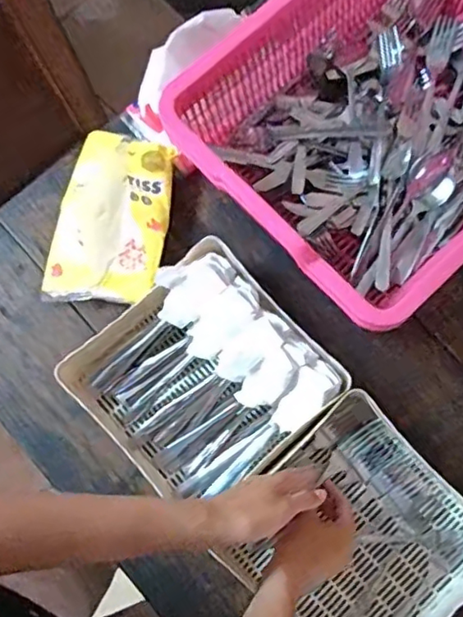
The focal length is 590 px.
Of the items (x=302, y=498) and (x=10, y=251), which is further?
(x=10, y=251)

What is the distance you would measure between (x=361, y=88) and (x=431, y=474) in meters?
0.416

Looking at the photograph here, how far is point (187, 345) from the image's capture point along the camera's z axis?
60.3 cm

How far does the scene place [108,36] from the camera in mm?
1654

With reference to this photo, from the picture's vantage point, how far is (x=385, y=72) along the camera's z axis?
649 mm

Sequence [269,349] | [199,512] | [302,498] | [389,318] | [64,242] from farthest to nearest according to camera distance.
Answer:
1. [64,242]
2. [269,349]
3. [389,318]
4. [302,498]
5. [199,512]

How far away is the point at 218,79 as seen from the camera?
60.7 cm

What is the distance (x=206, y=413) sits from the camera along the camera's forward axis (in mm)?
596

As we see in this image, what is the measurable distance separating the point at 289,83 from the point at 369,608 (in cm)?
56.4

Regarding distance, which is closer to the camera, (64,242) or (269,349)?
(269,349)

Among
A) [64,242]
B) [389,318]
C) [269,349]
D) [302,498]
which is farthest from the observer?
[64,242]

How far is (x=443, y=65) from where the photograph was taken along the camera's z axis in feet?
2.171

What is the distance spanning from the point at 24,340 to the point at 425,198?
0.452m

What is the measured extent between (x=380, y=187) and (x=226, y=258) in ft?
0.573

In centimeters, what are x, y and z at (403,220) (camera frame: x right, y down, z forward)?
(18.0, -9.0, 61.3)

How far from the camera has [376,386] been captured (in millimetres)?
618

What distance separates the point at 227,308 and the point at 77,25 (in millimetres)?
1340

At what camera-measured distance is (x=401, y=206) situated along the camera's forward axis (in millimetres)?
611

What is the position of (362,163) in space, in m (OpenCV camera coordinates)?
(0.140, -0.151, 0.633)

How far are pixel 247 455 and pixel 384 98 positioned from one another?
1.320ft

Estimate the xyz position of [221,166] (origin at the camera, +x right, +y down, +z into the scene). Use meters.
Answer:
(-0.008, -0.125, 0.545)

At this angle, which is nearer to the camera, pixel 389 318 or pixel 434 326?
pixel 389 318

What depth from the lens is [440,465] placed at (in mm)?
575
